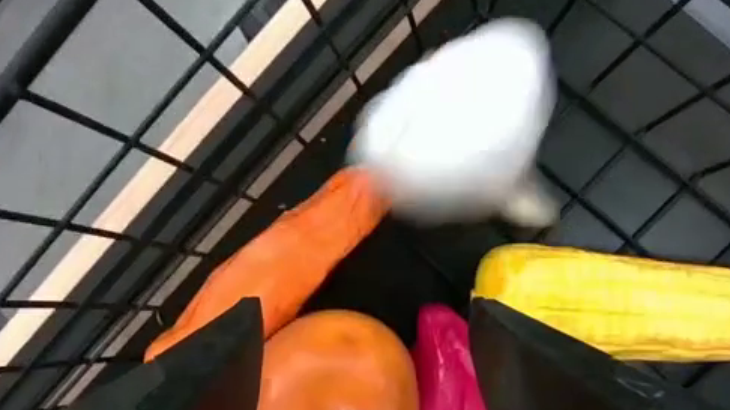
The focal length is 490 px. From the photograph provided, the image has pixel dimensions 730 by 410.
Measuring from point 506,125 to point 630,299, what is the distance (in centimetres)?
6.4

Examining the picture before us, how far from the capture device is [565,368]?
2.85 inches

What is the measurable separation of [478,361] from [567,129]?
12.3 centimetres

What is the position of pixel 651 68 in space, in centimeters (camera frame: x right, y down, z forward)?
(10.5, -5.0, 19.1)

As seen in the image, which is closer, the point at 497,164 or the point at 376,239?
the point at 497,164

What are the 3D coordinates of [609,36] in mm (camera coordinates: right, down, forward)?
(91, -63, 193)

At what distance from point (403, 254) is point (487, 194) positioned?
0.160 feet

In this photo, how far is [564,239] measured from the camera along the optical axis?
0.192m

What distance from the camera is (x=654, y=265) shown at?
0.511ft

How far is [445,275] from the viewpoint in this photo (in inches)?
7.64

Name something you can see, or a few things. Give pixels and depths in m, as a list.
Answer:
- white garlic (458, 116): 0.151 m
- corn cob (642, 304): 0.150 m
- red chilli (449, 407): 0.157 m
- carrot (275, 259): 0.165 m

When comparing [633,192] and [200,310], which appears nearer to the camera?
[200,310]

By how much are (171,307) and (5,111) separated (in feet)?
0.419

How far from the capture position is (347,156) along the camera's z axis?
0.658 feet

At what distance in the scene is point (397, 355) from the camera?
0.502 ft

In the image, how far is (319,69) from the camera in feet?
0.610

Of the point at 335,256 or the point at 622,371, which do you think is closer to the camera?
the point at 622,371

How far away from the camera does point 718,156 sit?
7.39 inches
